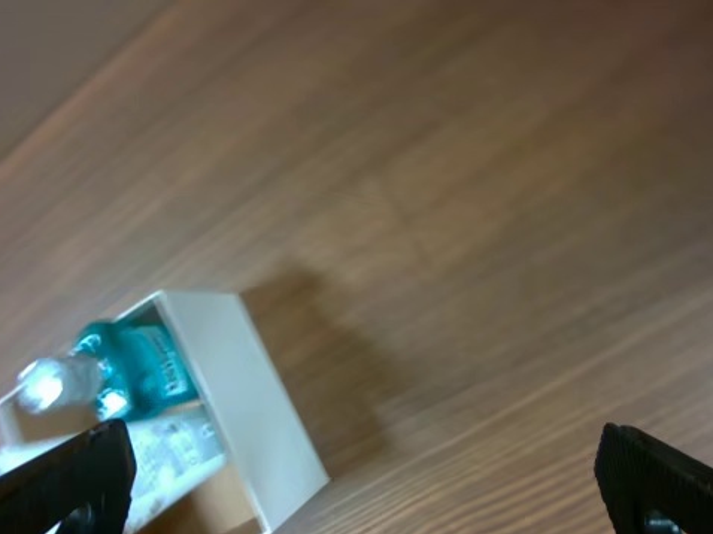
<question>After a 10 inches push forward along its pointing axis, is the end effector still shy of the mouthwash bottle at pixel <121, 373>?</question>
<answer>no</answer>
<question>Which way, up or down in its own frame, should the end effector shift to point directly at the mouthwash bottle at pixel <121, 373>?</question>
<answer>down</answer>
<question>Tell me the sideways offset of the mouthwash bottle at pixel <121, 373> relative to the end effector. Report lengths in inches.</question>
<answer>left: 6.6</answer>
